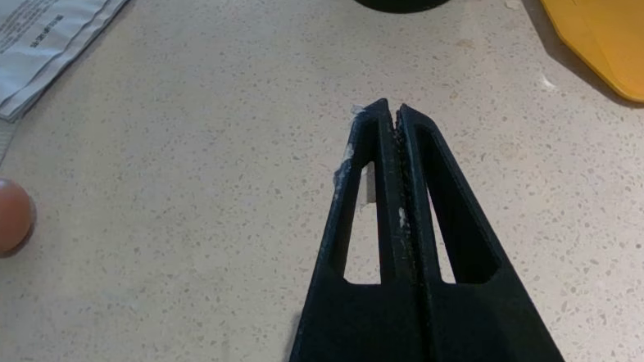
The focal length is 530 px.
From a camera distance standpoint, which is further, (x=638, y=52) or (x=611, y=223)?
(x=638, y=52)

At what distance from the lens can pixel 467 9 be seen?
49.9cm

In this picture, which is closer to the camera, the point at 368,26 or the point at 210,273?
the point at 210,273

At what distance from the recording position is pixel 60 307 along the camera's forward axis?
0.416 metres

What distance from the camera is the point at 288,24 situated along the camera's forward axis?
52.5cm

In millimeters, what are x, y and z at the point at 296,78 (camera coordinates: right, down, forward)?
(-23, -96, 488)

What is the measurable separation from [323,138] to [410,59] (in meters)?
0.114

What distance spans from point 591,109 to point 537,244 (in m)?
0.132

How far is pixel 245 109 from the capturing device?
0.478 m

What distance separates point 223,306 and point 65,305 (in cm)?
12.4

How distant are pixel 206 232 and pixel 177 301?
0.183ft

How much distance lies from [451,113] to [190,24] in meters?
0.287

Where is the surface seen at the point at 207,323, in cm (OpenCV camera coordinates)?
(-8.0, 10.0, 38.9)

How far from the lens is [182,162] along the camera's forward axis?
18.12 inches

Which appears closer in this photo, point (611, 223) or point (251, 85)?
point (611, 223)

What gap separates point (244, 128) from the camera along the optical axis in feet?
1.532

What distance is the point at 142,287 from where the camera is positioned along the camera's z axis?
41.2 centimetres

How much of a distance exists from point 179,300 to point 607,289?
0.981 feet

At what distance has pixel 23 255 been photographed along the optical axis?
444mm

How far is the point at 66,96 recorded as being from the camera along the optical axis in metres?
0.522

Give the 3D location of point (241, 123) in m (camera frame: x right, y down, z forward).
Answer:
(-0.071, -0.052, 0.471)
